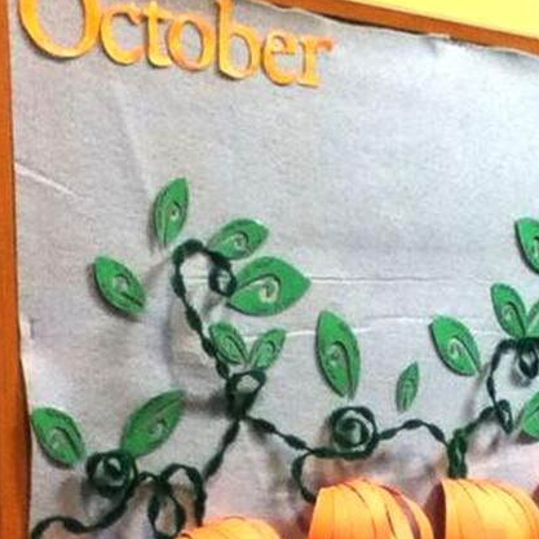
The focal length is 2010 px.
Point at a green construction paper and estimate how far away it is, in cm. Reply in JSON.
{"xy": [338, 353], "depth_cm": 272.8}
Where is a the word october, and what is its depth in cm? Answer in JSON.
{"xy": [173, 36], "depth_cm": 256.3}
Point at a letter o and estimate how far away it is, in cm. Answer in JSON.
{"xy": [34, 10], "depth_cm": 244.2}
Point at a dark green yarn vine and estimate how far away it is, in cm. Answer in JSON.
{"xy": [347, 371], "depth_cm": 273.8}
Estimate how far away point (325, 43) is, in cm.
271.4
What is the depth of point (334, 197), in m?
2.727
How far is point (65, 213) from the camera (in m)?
2.475
